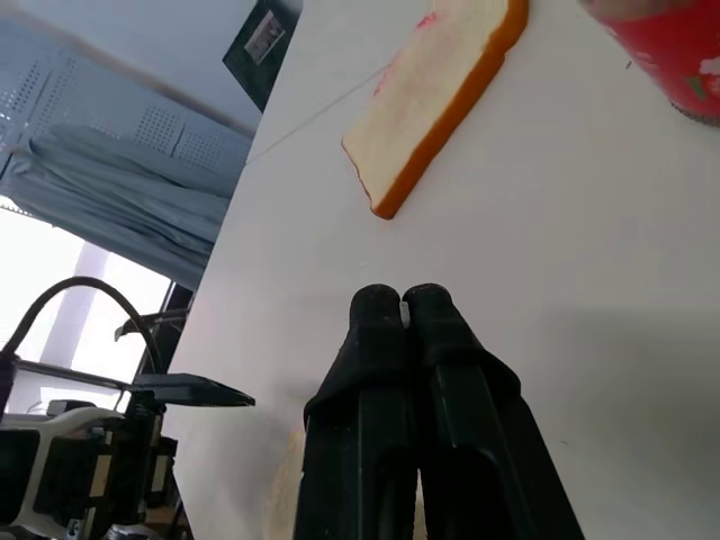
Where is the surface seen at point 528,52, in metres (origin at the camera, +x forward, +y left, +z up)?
(0.206, -0.082, 0.102)

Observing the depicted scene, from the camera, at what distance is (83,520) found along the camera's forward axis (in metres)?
0.224

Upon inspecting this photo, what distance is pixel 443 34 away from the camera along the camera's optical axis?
25.6cm

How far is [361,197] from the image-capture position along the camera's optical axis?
0.300 metres

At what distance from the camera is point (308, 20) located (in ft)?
2.143

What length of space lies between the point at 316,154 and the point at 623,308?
325 mm

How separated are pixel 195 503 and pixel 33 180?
1.247 metres

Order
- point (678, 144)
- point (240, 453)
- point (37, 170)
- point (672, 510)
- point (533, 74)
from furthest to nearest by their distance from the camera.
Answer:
point (37, 170)
point (240, 453)
point (533, 74)
point (678, 144)
point (672, 510)

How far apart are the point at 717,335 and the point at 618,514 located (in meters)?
0.051

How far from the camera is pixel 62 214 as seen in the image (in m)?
1.267

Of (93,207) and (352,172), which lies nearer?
(352,172)

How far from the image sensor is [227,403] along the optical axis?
0.745ft

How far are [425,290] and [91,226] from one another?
1448 mm

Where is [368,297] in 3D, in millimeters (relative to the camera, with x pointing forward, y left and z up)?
(93, -3, -6)

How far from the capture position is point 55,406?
10.59 inches

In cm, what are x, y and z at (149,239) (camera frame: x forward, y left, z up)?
(137.7, 64.1, 9.8)

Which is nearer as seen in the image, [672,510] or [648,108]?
[672,510]

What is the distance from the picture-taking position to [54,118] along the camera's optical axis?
4.174ft

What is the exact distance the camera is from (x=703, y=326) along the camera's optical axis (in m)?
0.110

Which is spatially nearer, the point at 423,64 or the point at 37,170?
the point at 423,64

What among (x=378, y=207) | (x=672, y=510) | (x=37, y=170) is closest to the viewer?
(x=672, y=510)

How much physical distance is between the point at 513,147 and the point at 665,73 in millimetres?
79

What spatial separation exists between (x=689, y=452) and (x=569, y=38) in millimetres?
164
